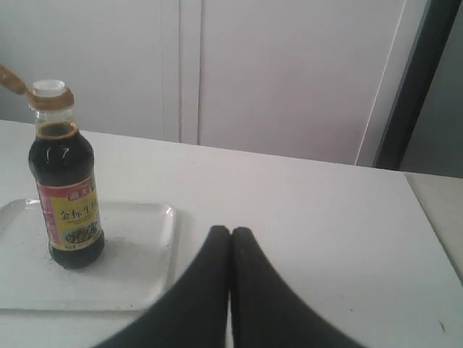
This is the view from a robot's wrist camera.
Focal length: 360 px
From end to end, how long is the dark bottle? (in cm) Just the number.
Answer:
23.2
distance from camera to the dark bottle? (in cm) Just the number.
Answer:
38.1
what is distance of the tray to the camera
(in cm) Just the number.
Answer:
45.2
